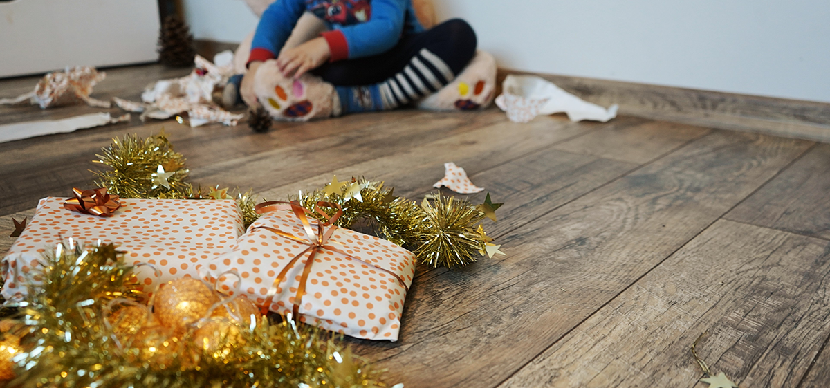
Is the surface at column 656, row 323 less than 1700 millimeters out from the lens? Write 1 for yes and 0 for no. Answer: 1
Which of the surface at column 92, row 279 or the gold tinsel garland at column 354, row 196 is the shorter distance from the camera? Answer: The surface at column 92, row 279.
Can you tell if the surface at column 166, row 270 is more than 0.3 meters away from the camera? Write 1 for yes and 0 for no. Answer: 1
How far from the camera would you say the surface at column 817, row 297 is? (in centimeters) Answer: 76.1 centimeters.
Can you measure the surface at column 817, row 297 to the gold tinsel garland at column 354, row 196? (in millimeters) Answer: 505 millimeters.
